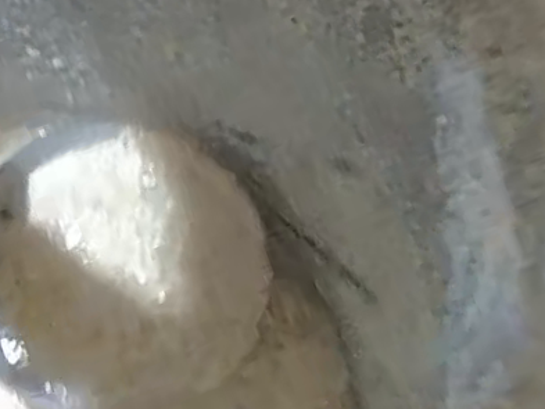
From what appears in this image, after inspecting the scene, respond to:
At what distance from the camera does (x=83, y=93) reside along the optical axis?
956mm

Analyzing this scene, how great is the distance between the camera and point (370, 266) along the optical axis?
764mm

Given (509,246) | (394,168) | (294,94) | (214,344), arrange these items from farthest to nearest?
(214,344)
(294,94)
(394,168)
(509,246)

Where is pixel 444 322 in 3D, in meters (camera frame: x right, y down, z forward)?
(0.117, 0.080, 0.573)

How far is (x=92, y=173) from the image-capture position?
87.1 centimetres

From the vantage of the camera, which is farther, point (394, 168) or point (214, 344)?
point (214, 344)

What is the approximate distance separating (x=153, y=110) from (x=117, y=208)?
13.6cm

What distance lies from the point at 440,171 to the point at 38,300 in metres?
0.455

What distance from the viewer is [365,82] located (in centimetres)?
63.9

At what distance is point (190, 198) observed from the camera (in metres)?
0.880

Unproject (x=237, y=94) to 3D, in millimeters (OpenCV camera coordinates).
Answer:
(-35, -109, 830)

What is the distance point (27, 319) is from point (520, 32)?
57.8cm

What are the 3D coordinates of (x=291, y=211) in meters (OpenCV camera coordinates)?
(0.021, 0.008, 0.913)

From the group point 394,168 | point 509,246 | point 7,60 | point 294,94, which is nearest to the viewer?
point 509,246

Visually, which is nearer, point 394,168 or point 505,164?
point 505,164

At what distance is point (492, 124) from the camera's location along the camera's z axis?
47.2 centimetres

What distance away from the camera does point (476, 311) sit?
50.4cm

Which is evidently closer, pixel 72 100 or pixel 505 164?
pixel 505 164

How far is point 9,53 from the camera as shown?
0.912m

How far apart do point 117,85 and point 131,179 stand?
11.9cm

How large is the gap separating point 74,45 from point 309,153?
0.293 metres

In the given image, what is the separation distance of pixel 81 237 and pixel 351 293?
0.926 ft

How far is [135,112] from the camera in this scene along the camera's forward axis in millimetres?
956
